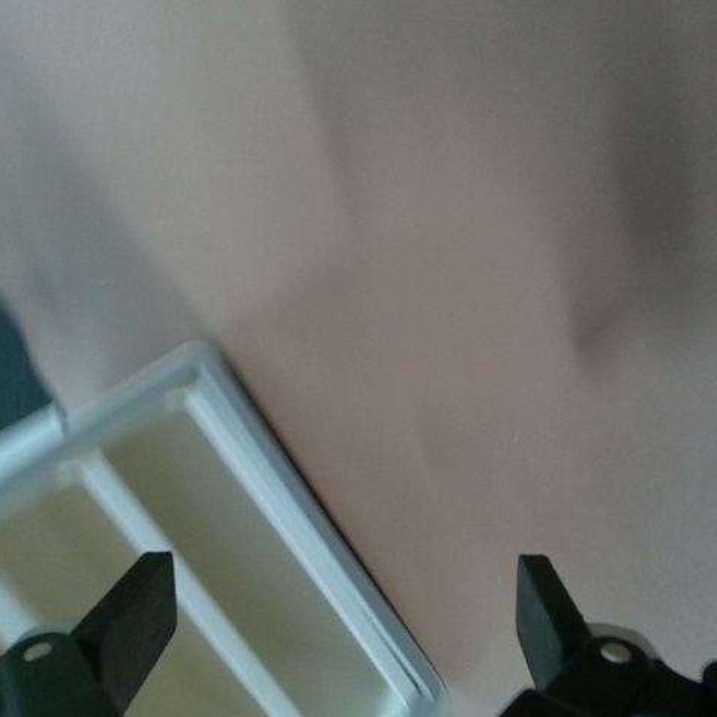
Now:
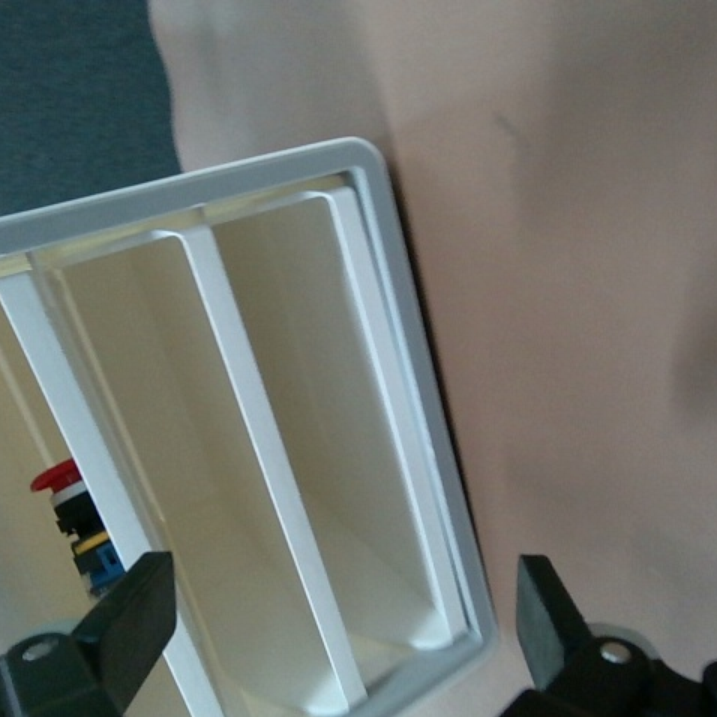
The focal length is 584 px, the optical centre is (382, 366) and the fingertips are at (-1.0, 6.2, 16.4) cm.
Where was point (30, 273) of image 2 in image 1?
out of view
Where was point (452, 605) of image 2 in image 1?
[398, 677]
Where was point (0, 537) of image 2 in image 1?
out of view
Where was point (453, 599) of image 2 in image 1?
[398, 672]
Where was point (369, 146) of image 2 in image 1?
[203, 344]
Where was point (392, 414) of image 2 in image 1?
[291, 539]
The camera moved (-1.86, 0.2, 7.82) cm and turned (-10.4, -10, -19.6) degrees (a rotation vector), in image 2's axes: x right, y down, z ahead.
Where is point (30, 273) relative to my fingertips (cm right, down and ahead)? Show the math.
Same point in image 1: out of view, so can't triangulate
Depth by eye ≈ 20.4 cm
Right of the camera = (x − centre x) × depth ÷ focal length = (30 − 382) × 20.4 ÷ 584 = -12.3 cm
Down from the camera = (y − centre y) × depth ÷ focal length = (273 − 366) × 20.4 ÷ 584 = -3.2 cm
Offset = (right, down, depth) − fingertips = (-12.3, -3.2, 20.4) − (-1.0, 6.2, 16.4) = (-11.3, -9.4, 4.0) cm
Would closing now pinch that exact spot? no
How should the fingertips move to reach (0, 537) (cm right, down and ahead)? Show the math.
Same point in image 1: out of view, so can't triangulate
Depth by eye ≈ 28.7 cm
Right of the camera ≈ -19.0 cm
Down from the camera ≈ 8.5 cm
Offset = (right, down, depth) − fingertips = (-19.0, 8.5, 28.7) − (-1.0, 6.2, 16.4) = (-18.0, 2.3, 12.3) cm
Would closing now pinch that exact spot? no
